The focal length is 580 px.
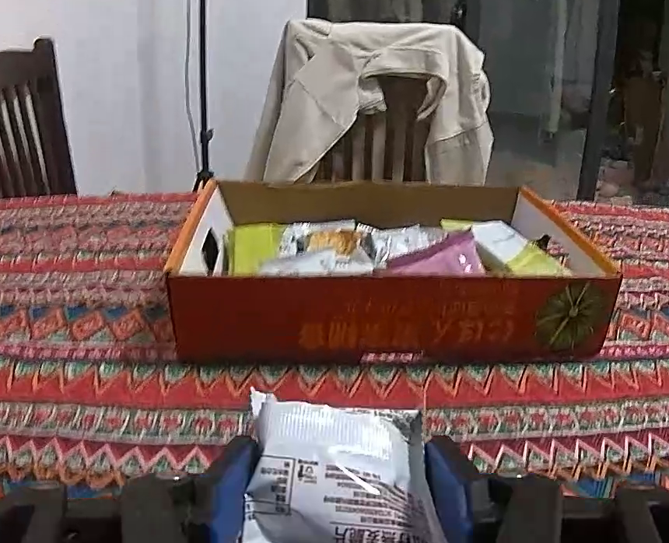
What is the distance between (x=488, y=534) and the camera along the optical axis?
3.59 inches

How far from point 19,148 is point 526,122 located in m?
2.274

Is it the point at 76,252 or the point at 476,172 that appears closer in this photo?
the point at 76,252

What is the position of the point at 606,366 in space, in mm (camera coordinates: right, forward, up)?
(207, 404, -70)

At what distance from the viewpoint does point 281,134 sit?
1.355 meters

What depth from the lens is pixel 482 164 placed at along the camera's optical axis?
4.527 feet

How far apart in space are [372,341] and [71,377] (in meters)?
0.215

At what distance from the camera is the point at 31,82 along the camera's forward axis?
104.0 centimetres

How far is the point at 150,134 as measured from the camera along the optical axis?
6.503ft

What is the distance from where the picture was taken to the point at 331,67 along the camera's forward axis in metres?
1.315

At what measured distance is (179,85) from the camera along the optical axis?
6.296ft

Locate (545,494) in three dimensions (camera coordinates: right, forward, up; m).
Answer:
(0.036, 0.090, -0.038)

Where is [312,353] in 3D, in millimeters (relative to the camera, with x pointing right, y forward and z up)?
(-16, 402, -57)

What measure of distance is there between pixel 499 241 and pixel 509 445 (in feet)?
0.666

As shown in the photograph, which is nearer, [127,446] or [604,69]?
[127,446]

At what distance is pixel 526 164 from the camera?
8.604 ft

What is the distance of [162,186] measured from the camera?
2.048m

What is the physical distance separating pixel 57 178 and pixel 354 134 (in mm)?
704

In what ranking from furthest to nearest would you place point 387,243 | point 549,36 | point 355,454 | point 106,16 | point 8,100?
point 549,36 → point 106,16 → point 8,100 → point 387,243 → point 355,454

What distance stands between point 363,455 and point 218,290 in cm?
25.9

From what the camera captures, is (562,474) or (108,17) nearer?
(562,474)

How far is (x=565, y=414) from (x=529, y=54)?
2534 mm

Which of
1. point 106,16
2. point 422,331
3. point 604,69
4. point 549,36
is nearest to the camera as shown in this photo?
point 422,331
